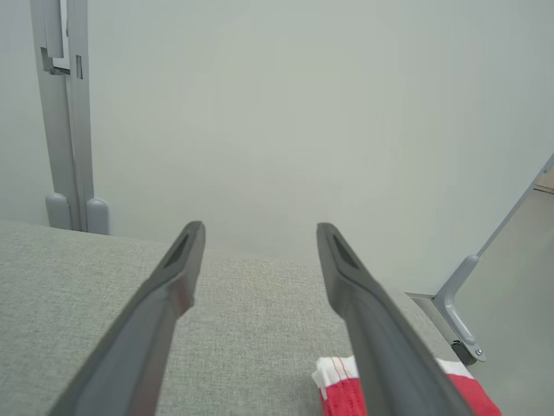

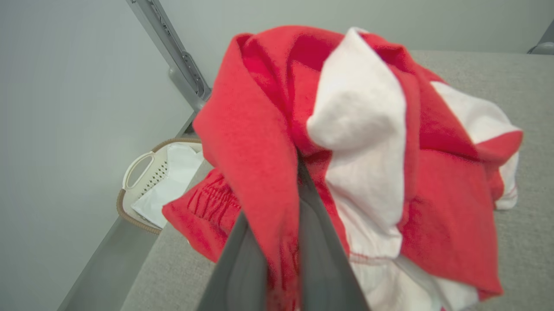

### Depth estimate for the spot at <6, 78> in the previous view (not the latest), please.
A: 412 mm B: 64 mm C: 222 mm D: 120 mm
A

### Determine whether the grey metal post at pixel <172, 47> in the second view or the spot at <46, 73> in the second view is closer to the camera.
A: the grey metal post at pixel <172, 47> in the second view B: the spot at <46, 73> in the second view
B

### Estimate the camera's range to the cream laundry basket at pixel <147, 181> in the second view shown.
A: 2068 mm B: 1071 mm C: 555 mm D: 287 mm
C

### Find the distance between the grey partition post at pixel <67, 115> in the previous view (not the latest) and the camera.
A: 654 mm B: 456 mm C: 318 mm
B

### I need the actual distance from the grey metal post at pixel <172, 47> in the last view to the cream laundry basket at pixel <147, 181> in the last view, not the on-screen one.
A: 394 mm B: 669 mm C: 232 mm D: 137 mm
A

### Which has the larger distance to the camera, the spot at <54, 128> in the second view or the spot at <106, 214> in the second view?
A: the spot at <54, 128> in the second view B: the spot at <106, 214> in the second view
B

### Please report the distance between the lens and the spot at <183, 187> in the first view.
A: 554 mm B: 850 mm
A

